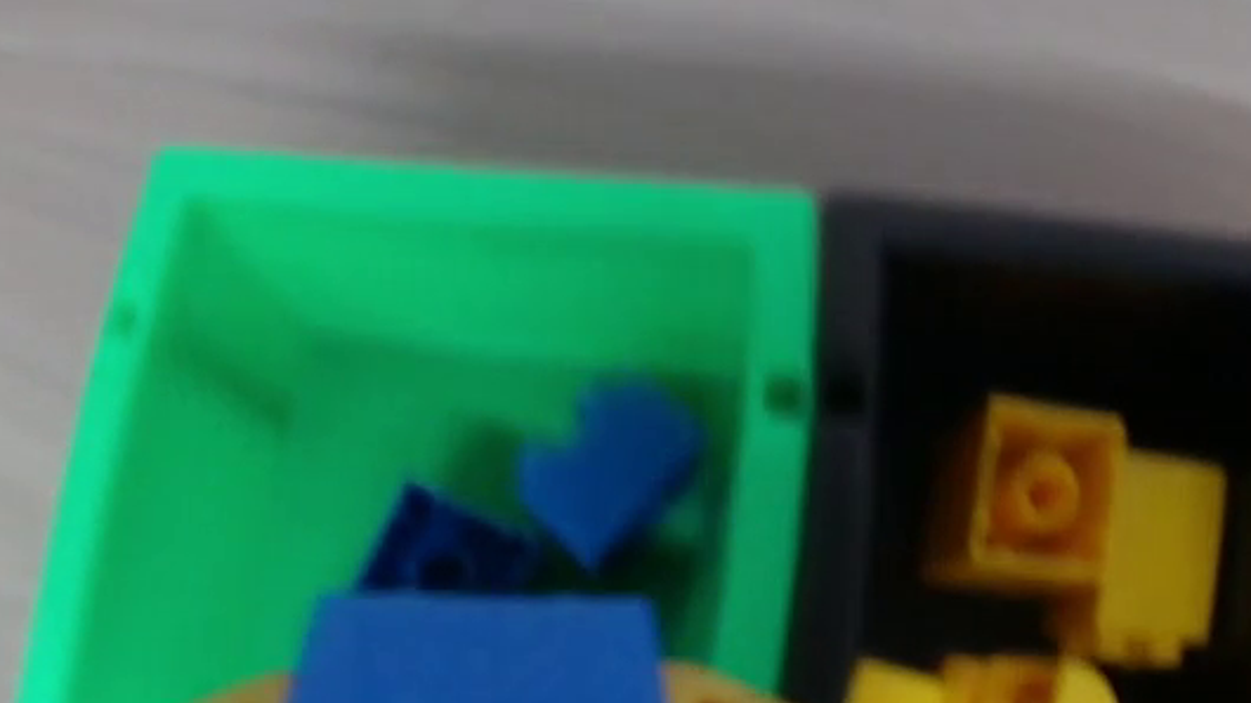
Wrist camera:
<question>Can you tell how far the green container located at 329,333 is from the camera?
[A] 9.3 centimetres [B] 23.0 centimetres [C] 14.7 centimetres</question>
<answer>[B] 23.0 centimetres</answer>
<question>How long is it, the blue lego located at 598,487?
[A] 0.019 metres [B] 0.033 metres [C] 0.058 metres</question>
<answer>[B] 0.033 metres</answer>
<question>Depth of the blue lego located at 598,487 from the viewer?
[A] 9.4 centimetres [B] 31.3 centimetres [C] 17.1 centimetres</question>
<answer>[C] 17.1 centimetres</answer>
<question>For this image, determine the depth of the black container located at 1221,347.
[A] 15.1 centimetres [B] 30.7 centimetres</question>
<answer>[A] 15.1 centimetres</answer>
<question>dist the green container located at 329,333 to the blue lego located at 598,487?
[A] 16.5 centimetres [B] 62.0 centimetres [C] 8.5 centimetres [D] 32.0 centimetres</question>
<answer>[C] 8.5 centimetres</answer>
